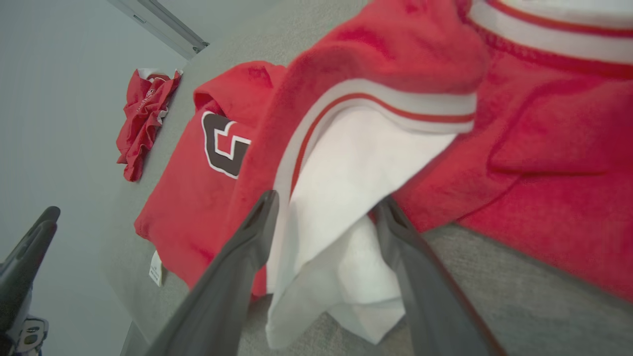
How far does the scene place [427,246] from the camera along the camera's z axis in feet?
0.253

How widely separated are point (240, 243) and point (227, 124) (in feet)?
0.353

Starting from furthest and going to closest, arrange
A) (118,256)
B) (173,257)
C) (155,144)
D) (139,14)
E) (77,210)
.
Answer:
(139,14), (77,210), (155,144), (118,256), (173,257)

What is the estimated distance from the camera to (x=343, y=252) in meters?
0.103

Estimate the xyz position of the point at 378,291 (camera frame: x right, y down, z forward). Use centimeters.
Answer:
(2.5, 4.6, 9.9)

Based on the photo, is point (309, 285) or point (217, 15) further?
point (217, 15)

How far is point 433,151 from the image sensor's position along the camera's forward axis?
9.5 cm

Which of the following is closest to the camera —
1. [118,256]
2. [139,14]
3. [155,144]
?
[118,256]

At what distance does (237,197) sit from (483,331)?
0.110 m

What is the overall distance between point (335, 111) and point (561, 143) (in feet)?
0.285

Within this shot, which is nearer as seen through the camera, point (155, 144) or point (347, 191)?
point (347, 191)

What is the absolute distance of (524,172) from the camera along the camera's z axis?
0.095 meters

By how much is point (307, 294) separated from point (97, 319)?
1.038 meters

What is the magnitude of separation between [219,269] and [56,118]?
3.094ft

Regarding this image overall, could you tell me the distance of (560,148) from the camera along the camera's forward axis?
0.281 ft

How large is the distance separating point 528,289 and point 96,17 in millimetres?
1110

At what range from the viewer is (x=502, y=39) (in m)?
0.096

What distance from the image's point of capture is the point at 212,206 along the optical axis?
19.7 cm

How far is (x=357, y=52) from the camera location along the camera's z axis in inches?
3.68

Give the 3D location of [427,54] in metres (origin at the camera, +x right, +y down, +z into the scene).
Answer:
(0.040, -0.044, 0.087)

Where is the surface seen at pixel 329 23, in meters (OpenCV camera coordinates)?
(0.014, -0.152, 0.240)

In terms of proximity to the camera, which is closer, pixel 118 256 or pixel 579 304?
pixel 579 304

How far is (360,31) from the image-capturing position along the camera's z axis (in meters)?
0.095
